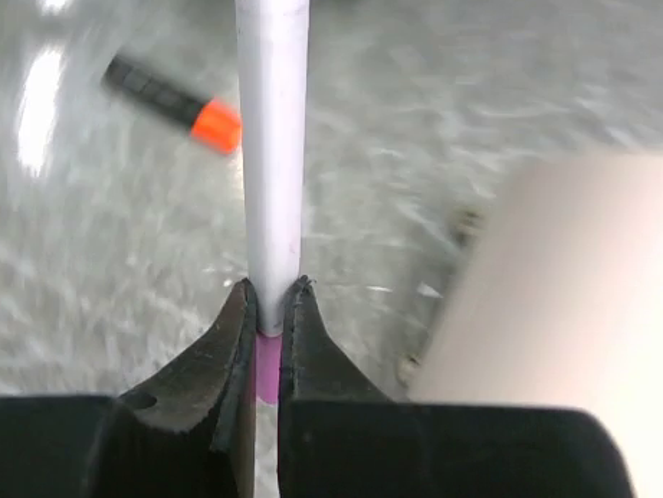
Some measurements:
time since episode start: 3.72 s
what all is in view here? Black gripper fingers, a white marker with a purple end, a black marker with an orange end, and a blurry pale beige object on a shiny grey mottled surface.
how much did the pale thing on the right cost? can't tell from a photo
Of the two, the spot at pixel x=655, y=9 and the white pen @ x=272, y=100, which is closest to the camera? The white pen @ x=272, y=100
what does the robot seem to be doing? picking up or moving a marker
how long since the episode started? It's been 3.72 s since the episode started.
Which is nearest the camera out of the spot at pixel x=26, y=101 and the spot at pixel x=317, y=451? The spot at pixel x=317, y=451
